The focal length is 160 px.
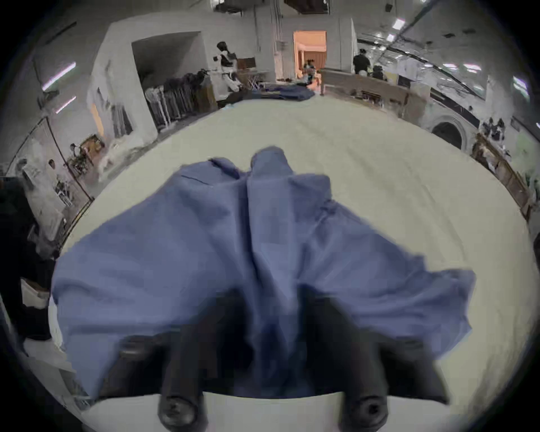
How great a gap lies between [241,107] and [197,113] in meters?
3.833

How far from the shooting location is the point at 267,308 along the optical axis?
5.23 inches

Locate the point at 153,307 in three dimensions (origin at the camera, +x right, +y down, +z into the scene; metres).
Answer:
(-0.128, 0.099, 0.125)

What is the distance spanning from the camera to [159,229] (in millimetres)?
168

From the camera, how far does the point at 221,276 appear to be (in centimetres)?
14.5

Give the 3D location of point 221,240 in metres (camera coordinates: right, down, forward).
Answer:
(-0.049, 0.025, 0.155)

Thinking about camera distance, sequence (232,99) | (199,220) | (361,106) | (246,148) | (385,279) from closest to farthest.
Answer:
1. (385,279)
2. (199,220)
3. (246,148)
4. (361,106)
5. (232,99)

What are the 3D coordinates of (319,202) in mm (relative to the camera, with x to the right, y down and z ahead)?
(51, -15, 160)

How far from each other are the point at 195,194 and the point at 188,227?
38 mm

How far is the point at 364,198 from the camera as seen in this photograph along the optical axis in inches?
6.39

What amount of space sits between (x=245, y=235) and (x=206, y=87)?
4676mm

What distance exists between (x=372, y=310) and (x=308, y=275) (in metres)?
0.075

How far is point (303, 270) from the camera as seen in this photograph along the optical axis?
0.454ft

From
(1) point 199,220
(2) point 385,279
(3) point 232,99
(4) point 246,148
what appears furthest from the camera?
(3) point 232,99

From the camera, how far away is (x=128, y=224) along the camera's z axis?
6.81 inches

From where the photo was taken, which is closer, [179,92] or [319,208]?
[319,208]

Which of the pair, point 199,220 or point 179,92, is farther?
point 179,92

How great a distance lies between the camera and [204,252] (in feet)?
0.506

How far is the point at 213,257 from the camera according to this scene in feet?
0.499

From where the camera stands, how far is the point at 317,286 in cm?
13.4

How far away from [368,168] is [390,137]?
0.679 ft

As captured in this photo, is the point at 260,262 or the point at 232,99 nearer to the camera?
the point at 260,262

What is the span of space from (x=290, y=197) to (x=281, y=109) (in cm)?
39.9
